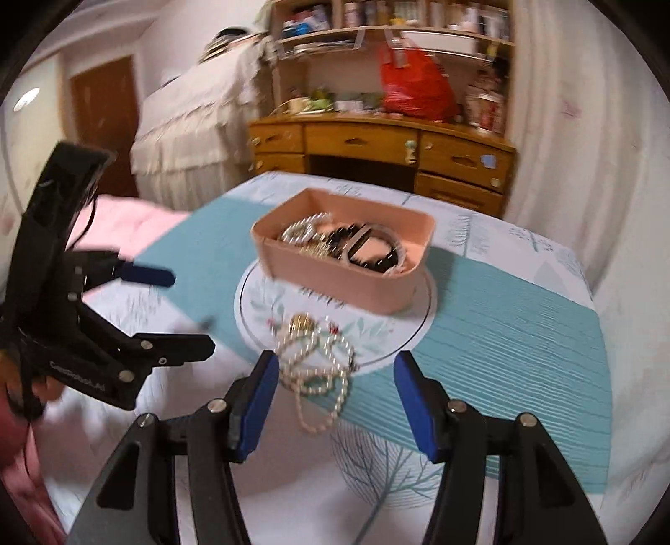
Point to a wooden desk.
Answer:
[377, 143]

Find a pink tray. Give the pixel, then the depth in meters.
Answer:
(335,275), 0.219 meters

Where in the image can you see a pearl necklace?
(318,369)

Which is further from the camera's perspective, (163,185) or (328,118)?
(163,185)

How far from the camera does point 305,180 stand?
0.48 metres

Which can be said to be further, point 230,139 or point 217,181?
point 217,181

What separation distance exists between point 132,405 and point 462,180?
99.0cm

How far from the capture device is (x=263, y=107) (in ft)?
3.67

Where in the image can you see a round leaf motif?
(260, 302)

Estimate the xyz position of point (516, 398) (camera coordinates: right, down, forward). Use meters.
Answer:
(0.145, 0.088, 0.154)

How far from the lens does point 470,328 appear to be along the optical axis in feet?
0.69

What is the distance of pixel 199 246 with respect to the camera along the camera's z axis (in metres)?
0.33

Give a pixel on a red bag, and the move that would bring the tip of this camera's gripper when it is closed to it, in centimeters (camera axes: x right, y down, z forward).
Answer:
[415, 92], offset (30.7, -79.9, 62.1)

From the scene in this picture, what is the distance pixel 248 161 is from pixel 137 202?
639 millimetres

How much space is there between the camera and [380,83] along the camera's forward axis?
1069 mm

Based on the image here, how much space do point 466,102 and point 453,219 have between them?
1017 mm

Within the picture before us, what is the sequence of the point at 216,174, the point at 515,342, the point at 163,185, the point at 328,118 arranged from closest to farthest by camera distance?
the point at 515,342, the point at 328,118, the point at 216,174, the point at 163,185

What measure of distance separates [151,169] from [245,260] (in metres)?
1.98

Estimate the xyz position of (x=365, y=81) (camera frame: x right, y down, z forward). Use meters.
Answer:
(0.165, -1.167, 1.089)

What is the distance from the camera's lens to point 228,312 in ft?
0.77

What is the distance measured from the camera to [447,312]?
0.22 metres

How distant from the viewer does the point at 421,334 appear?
0.683 feet
